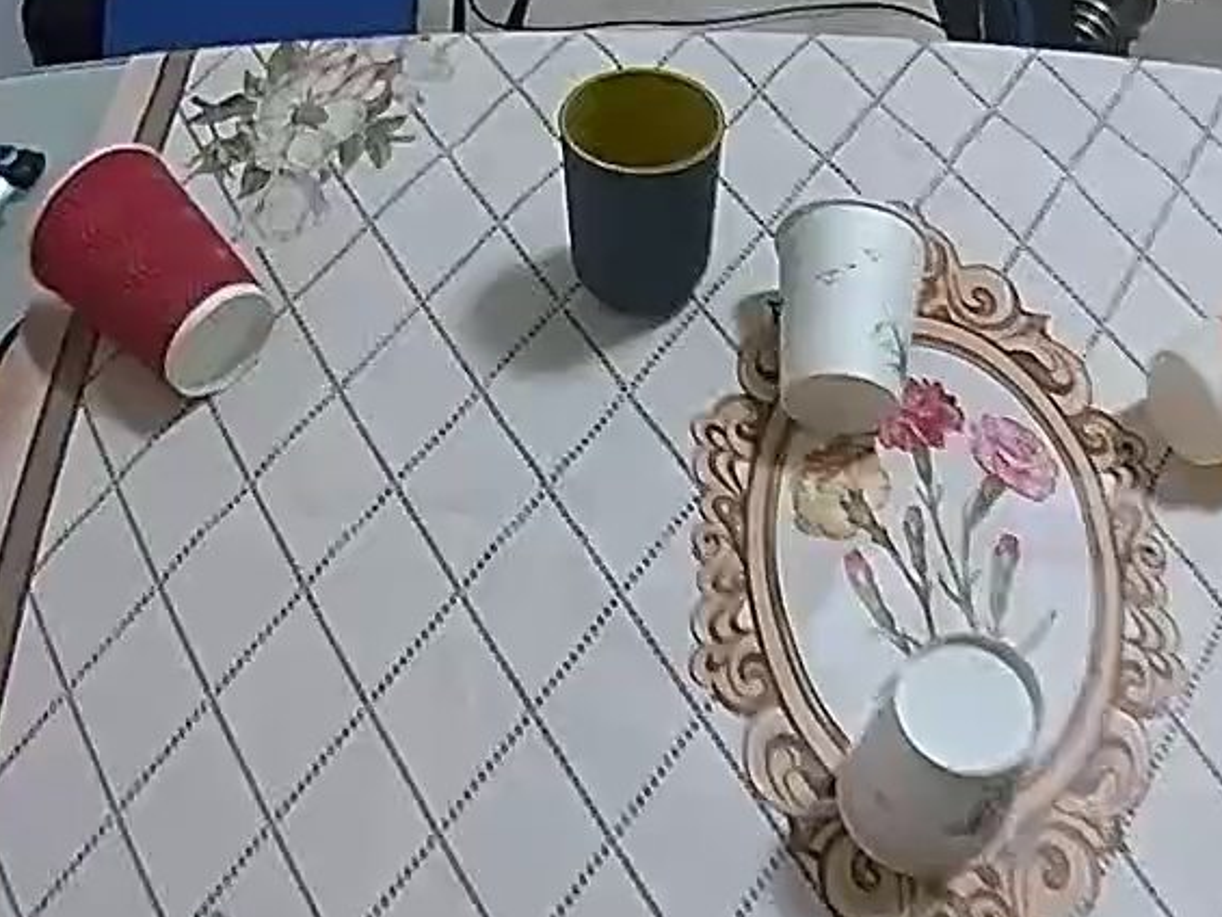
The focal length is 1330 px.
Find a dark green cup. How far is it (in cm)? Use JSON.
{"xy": [643, 135], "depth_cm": 58.7}
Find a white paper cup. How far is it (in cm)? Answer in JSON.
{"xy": [846, 251], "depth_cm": 57.3}
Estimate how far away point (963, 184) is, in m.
0.683
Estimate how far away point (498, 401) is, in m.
0.615
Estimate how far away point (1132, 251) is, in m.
0.661
